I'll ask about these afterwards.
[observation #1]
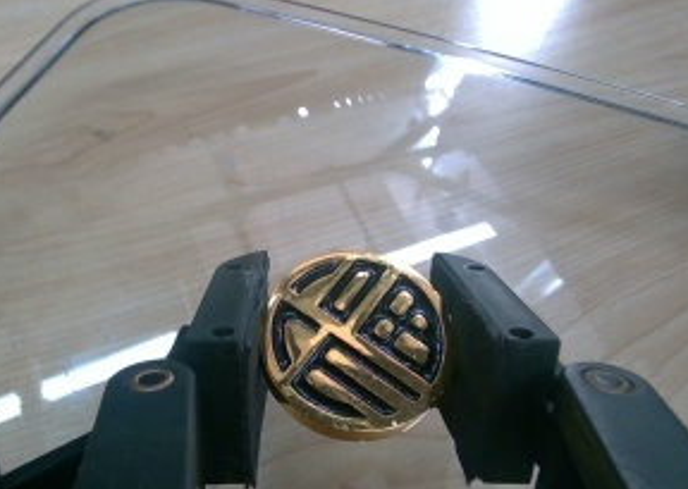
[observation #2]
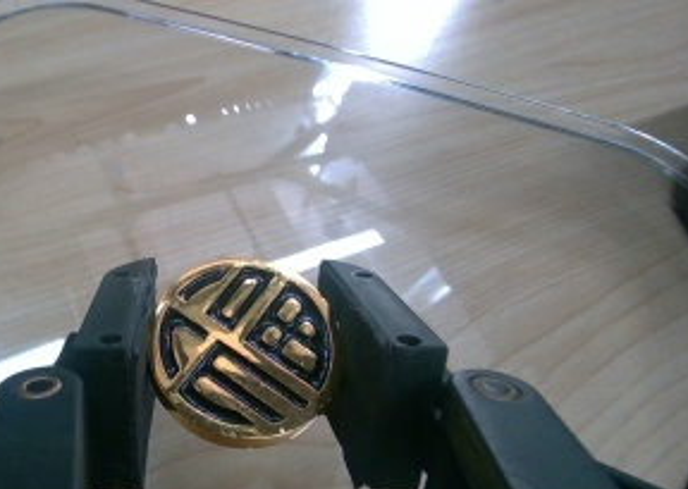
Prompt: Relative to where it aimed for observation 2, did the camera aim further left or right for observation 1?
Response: Left

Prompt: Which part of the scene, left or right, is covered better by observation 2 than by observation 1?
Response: Right

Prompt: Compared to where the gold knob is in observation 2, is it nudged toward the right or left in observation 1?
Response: Right

